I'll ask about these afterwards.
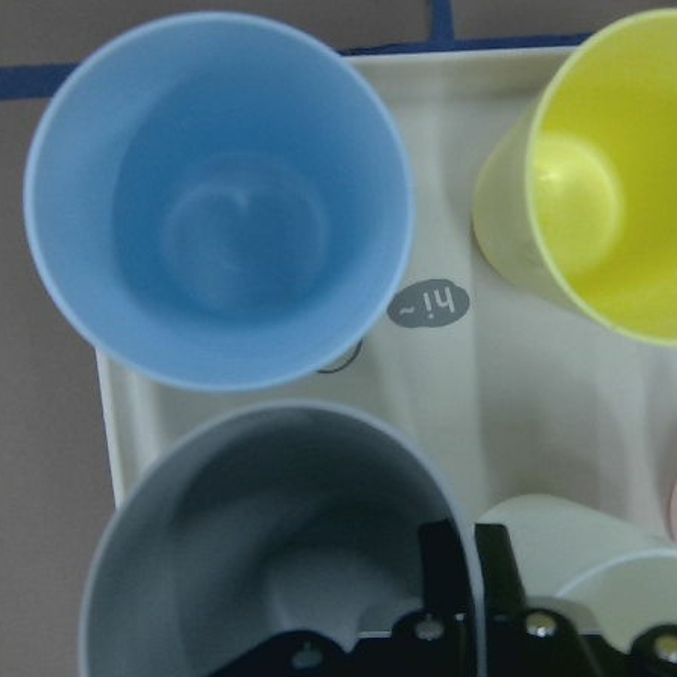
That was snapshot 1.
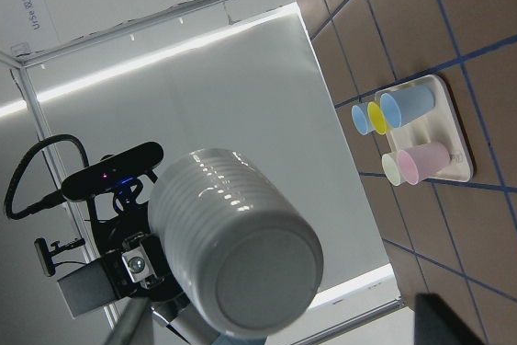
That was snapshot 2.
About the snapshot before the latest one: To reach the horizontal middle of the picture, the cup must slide right.
